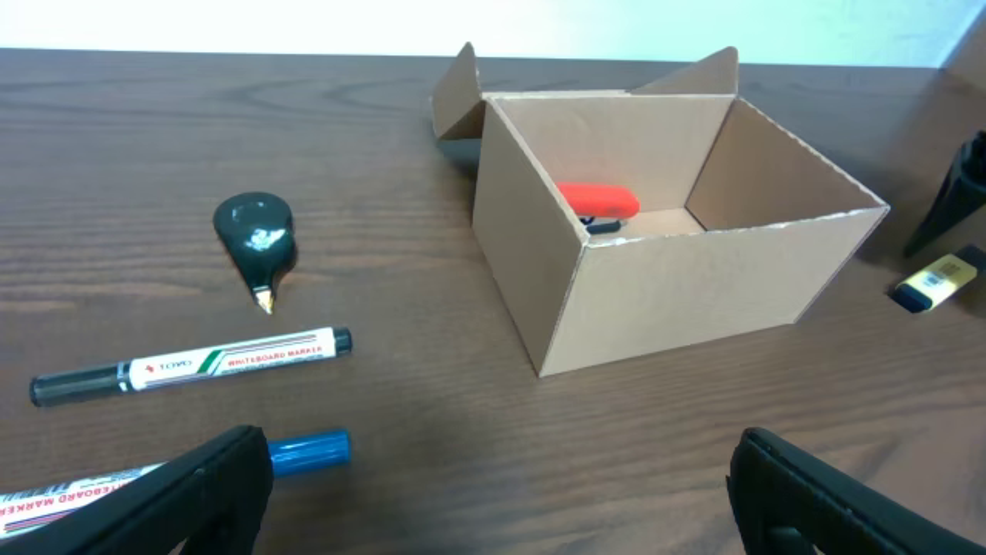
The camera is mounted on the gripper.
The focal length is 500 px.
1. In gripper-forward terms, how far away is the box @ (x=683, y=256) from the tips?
~14.5 cm.
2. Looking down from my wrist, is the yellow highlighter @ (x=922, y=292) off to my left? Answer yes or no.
No.
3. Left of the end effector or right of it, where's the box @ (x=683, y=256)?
Right.
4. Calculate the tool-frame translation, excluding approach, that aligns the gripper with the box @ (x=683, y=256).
Right 8.8 cm, down 2.2 cm.
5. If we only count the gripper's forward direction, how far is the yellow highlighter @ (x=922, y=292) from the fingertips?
~24.8 cm.
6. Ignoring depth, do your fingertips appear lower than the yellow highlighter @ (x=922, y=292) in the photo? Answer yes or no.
Yes.
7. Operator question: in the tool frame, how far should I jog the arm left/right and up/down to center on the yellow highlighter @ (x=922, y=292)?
Right 30.8 cm, down 9.4 cm.
